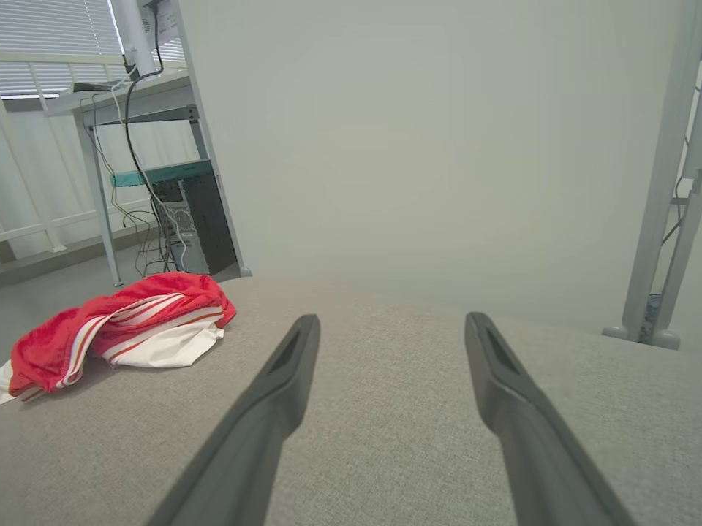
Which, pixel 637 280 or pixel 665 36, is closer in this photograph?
pixel 665 36

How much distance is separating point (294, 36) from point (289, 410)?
32.66 inches

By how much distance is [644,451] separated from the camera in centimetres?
20.1

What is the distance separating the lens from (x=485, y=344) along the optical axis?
3.43 inches

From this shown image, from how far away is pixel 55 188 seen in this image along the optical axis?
6.244 ft

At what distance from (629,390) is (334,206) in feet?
2.21

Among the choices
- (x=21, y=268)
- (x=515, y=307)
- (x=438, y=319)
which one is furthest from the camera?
(x=21, y=268)

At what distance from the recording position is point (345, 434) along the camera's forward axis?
254 millimetres

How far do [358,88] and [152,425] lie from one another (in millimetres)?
642

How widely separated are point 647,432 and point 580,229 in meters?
0.42

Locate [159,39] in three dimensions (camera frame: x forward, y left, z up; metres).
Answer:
(1.139, 0.553, 0.648)

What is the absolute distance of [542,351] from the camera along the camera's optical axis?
32.3 centimetres

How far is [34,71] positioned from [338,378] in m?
2.32

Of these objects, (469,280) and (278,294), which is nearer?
(278,294)

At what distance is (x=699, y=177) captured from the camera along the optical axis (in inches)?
17.93

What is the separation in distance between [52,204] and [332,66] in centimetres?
183.9

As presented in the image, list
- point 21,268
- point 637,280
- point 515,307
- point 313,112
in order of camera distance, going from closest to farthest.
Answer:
point 637,280 → point 515,307 → point 313,112 → point 21,268

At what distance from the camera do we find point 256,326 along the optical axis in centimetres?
44.4

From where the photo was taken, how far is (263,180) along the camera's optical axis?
93.7cm

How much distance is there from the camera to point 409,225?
74.0cm

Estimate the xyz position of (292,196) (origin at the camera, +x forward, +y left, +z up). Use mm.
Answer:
(901, 138, 158)

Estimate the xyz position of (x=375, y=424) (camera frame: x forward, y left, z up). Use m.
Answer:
(0.259, -0.018, -0.120)

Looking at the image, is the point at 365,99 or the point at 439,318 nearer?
the point at 439,318
